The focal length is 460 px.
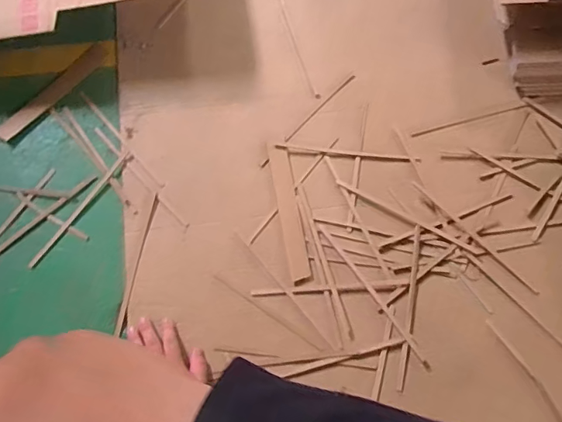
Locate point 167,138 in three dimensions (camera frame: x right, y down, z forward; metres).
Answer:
(-0.193, -0.123, 0.759)

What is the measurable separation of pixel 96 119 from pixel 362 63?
478 millimetres

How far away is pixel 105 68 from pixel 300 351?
58.8 centimetres

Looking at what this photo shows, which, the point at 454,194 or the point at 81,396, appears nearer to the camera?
the point at 81,396

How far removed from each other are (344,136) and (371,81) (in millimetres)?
116

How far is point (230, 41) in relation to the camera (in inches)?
32.07

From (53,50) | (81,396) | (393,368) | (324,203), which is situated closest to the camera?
(81,396)

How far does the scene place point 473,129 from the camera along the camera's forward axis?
78.1cm

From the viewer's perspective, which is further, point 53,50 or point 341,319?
point 53,50

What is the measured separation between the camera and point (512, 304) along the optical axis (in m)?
0.70

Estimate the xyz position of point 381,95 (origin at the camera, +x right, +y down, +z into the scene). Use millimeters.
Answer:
(173, -200, 792)

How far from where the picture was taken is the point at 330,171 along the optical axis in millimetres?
754

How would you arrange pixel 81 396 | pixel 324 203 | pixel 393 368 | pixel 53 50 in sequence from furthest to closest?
pixel 53 50 > pixel 324 203 > pixel 393 368 > pixel 81 396

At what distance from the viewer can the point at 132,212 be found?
72.3 centimetres

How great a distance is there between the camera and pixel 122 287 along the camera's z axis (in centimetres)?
69.1

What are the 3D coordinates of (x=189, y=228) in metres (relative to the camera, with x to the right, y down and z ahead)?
(-0.147, 0.028, 0.722)

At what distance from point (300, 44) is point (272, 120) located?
16.3cm

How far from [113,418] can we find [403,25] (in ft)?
2.77

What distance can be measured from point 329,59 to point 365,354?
0.50 meters

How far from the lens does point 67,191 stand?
73.1cm

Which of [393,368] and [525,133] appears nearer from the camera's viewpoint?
[393,368]

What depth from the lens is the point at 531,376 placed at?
2.186 ft

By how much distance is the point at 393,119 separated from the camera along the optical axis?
30.73 inches
